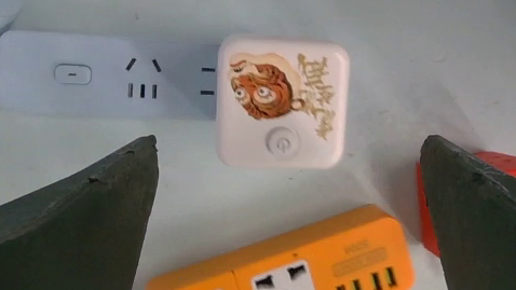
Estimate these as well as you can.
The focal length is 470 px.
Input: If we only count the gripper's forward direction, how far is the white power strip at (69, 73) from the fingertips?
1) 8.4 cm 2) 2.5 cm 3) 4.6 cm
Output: 1
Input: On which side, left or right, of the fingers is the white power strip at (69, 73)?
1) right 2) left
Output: 2
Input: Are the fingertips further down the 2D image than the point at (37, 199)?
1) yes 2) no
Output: 2
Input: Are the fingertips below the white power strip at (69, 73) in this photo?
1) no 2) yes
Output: 2
